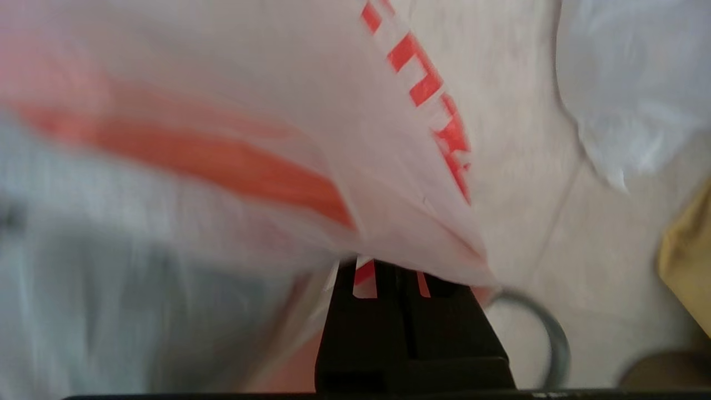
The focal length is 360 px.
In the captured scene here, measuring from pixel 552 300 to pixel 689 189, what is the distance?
0.207m

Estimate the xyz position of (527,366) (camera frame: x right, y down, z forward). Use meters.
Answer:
(0.231, 0.216, 0.475)

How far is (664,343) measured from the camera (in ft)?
1.645

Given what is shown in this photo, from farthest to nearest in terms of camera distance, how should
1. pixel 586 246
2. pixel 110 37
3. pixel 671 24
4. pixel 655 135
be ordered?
pixel 586 246
pixel 655 135
pixel 671 24
pixel 110 37

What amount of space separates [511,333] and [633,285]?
0.173 metres

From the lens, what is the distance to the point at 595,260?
437mm

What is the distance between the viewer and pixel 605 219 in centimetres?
42.0

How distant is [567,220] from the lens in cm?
41.2

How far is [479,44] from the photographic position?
1.106 ft

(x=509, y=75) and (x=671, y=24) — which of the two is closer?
(x=671, y=24)

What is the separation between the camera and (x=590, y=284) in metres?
0.448

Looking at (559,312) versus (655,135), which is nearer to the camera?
(655,135)

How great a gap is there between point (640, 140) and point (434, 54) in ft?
0.725

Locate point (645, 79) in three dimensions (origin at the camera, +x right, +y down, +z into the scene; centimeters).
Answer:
(23.9, -10.2, 29.1)

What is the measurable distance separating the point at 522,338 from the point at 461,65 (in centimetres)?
34.6

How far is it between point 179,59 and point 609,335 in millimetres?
585

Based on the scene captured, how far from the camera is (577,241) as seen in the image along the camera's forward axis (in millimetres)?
424

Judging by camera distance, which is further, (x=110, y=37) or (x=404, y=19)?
(x=404, y=19)

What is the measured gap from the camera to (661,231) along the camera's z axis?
0.438 metres

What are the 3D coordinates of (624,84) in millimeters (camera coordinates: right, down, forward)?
(230, -103, 303)

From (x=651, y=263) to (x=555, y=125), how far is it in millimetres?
243

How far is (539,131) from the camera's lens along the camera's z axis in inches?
14.65

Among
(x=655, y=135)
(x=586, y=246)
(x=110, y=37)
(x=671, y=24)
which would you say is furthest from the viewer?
(x=586, y=246)
